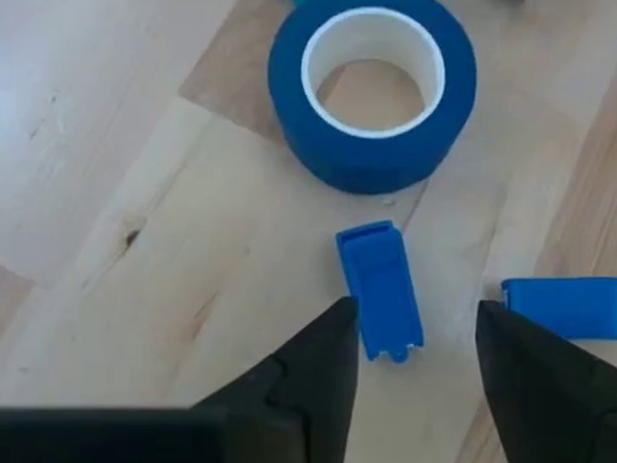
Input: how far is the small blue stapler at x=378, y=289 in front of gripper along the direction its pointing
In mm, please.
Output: Roughly 17 millimetres.
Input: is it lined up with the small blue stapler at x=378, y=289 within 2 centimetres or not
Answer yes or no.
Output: Yes.
